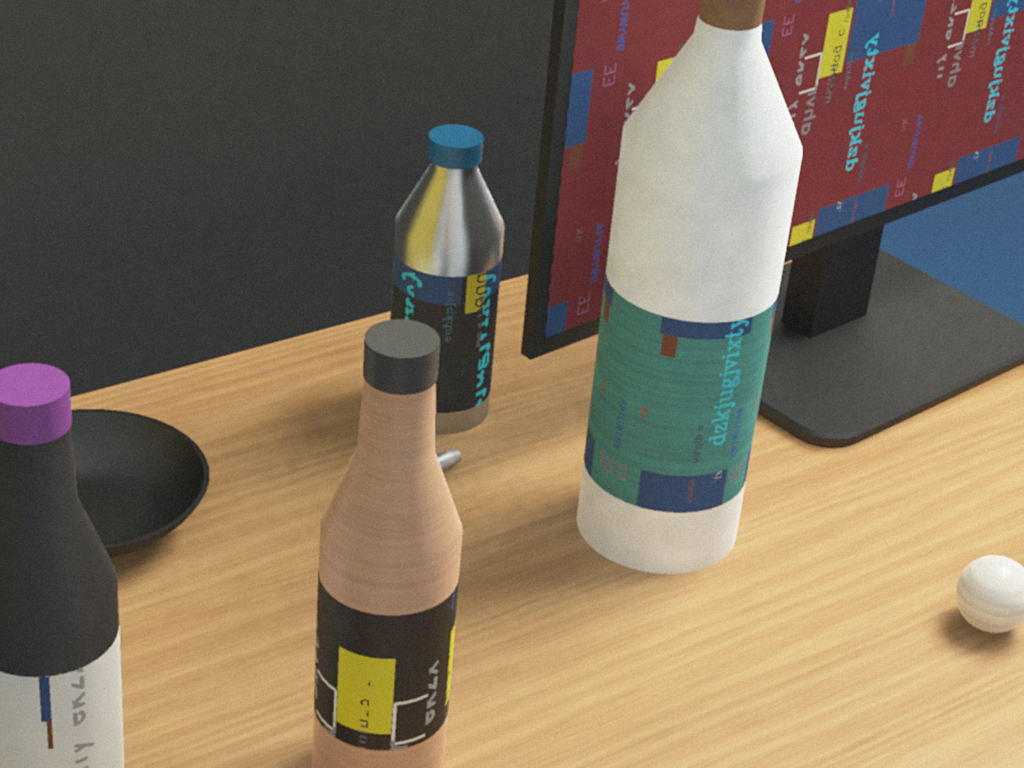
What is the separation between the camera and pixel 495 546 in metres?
1.053

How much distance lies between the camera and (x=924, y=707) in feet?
3.179

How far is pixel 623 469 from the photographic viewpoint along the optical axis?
1.019m

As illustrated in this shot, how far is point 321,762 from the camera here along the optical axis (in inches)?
34.48

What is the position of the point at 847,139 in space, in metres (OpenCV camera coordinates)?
(0.198, -0.144, 1.158)

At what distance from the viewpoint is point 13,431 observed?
2.372ft

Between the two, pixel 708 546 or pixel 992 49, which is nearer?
pixel 708 546

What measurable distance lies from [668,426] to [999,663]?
208 mm

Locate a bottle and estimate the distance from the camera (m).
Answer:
[388,571], 0.803 m

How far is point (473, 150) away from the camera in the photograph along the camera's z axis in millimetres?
1066

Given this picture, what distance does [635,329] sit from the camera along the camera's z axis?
977 mm

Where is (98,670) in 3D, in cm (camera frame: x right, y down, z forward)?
(-16.4, 11.4, 78.0)

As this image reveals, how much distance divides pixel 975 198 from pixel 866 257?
5.885 ft

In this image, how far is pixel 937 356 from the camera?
4.077 ft

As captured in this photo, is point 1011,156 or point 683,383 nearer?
point 683,383

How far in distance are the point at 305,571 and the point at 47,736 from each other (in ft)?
0.837

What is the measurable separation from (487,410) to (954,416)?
0.946 ft

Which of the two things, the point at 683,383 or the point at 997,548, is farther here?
the point at 997,548
